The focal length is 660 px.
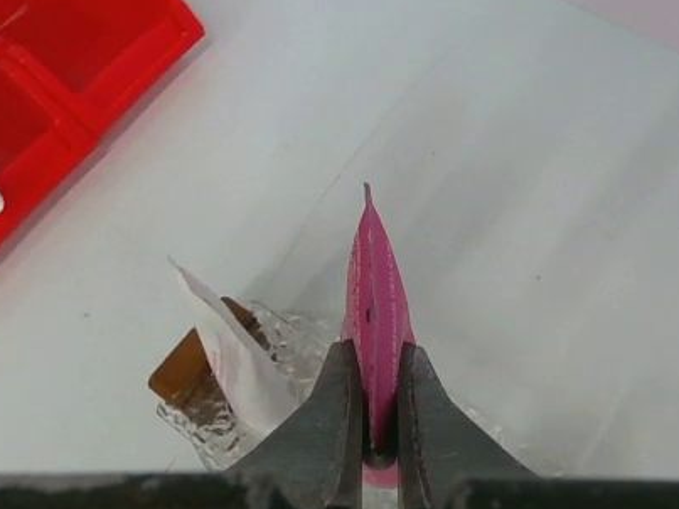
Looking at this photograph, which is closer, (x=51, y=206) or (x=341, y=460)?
(x=341, y=460)

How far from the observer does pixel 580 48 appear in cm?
51.1

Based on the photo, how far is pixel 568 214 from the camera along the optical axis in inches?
17.35

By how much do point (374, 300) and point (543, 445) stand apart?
29.4 centimetres

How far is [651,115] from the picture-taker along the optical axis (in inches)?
18.64

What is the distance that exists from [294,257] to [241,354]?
19.7cm

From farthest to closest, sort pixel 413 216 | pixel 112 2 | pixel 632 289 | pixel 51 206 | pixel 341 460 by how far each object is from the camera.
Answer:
pixel 112 2 → pixel 51 206 → pixel 413 216 → pixel 632 289 → pixel 341 460

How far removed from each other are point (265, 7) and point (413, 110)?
0.542 ft

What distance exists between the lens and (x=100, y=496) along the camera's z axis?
1.38 inches

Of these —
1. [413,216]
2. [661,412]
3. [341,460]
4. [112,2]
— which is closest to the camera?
[341,460]

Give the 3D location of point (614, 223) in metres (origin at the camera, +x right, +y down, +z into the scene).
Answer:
(0.186, -0.021, 0.434)

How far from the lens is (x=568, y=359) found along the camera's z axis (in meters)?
0.392

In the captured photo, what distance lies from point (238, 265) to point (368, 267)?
0.334 m

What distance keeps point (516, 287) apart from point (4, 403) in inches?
12.90

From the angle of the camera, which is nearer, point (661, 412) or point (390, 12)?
point (661, 412)

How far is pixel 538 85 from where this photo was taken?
0.496 metres

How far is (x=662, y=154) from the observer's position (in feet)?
1.499

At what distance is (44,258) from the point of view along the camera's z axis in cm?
46.2

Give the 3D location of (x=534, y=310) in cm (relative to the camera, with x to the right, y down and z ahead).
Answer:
(12.4, 3.6, 41.0)

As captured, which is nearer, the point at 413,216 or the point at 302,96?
the point at 413,216

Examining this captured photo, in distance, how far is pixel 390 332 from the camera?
4.65 inches

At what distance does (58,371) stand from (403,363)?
1.158 ft

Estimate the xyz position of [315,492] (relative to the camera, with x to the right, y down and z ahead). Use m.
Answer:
(-0.002, 0.026, 0.070)
